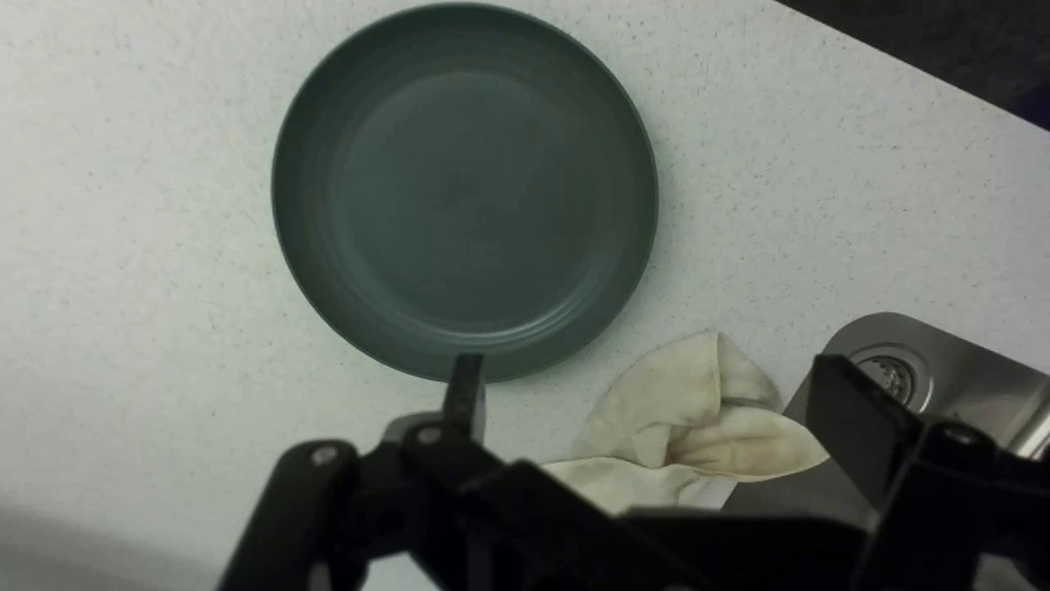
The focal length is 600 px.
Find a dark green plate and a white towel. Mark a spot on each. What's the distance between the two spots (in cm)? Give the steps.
Dark green plate: at (464, 171), depth ≈ 41.4 cm
White towel: at (683, 425), depth ≈ 45.1 cm
Offset in the image plane ≈ 24.3 cm
Depth offset = 45.1 − 41.4 = 3.7 cm
Distance = √(offset in the image plane² + depth offset²) = √(24.3² + 3.7²) = 24.6 cm
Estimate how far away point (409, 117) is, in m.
0.40
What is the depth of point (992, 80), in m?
1.24
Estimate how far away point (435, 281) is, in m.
0.44
